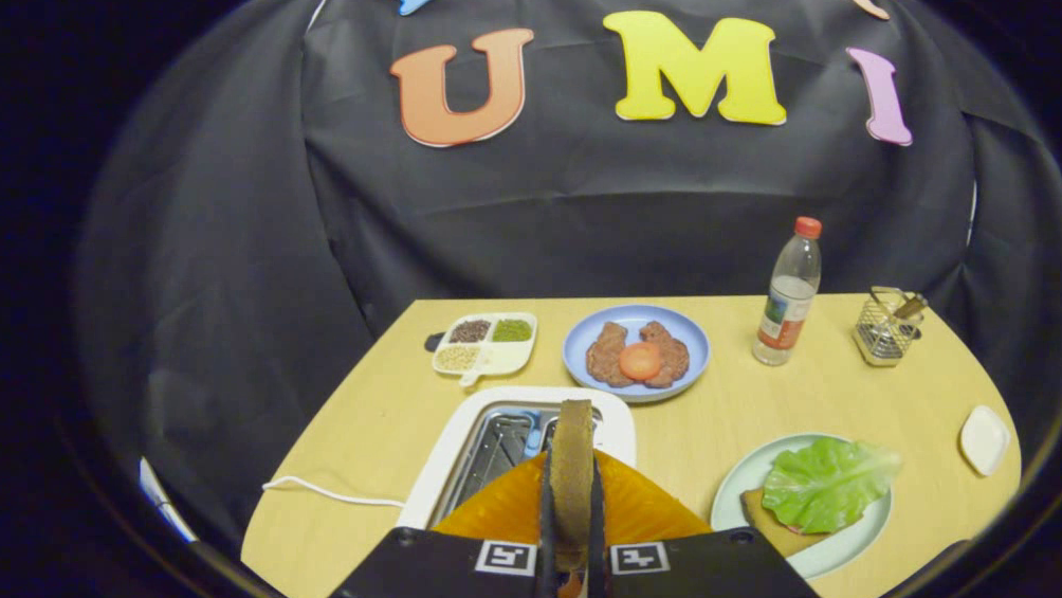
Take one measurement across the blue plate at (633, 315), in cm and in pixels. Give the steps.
Actual size: about 21.8 cm
Opposite edges: (563, 354), (709, 354)
Size in the image = 709 - 563 = 146 px
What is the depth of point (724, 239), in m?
0.707
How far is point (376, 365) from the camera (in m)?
0.521
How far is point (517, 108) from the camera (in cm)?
60.5
